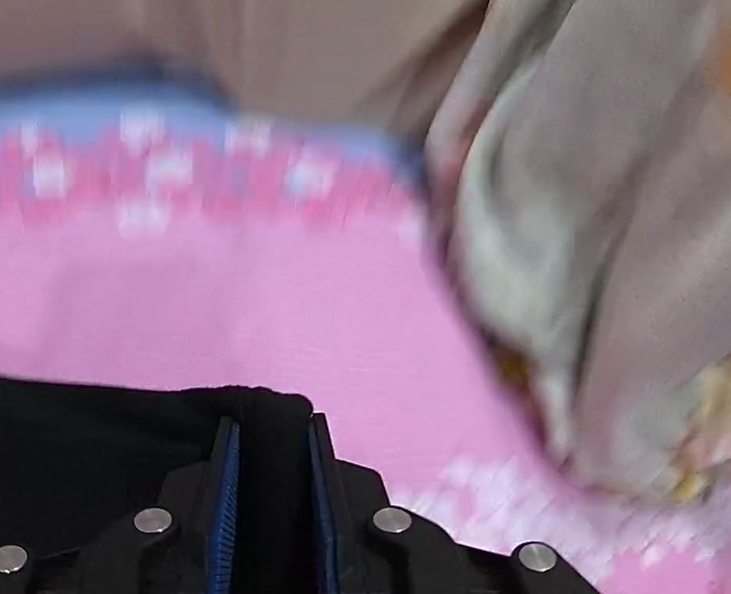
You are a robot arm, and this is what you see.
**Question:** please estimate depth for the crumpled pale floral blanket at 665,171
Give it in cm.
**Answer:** Roughly 22.3 centimeters.

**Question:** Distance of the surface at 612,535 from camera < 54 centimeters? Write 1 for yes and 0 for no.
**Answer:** 1

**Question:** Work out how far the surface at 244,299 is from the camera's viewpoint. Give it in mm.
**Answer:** Roughly 244 millimeters.

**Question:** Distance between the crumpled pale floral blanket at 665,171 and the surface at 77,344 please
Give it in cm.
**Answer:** Roughly 31.8 centimeters.

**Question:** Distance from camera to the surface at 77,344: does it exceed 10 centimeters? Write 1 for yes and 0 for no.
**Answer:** 1

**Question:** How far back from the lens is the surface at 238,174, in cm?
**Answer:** Roughly 32.2 centimeters.

